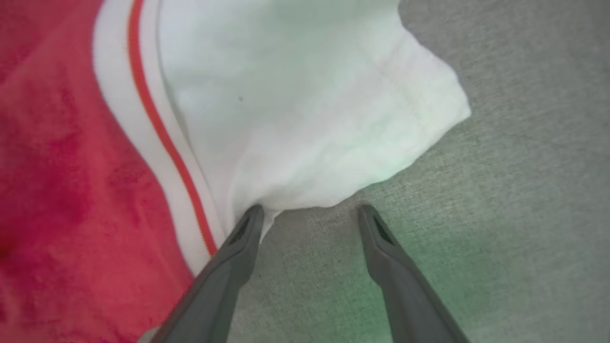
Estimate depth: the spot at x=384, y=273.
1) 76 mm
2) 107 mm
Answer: 1
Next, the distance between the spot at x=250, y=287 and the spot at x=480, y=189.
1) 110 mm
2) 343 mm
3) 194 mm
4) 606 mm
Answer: 1
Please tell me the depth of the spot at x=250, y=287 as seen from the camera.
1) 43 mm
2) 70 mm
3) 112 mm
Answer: 3
